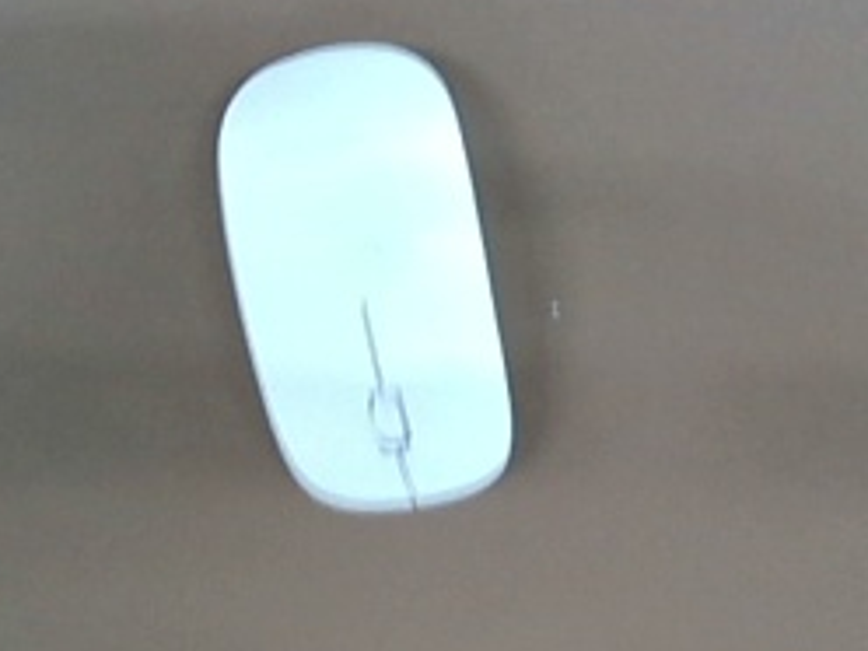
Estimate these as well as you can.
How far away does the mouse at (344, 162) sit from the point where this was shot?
Approx. 31.9 cm.

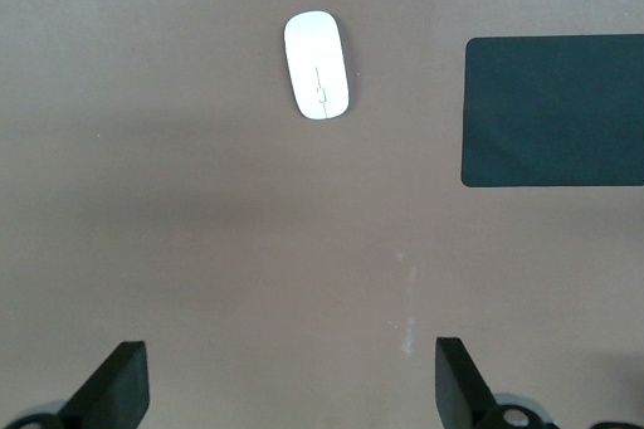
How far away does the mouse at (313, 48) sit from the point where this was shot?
Approx. 51.1 cm.

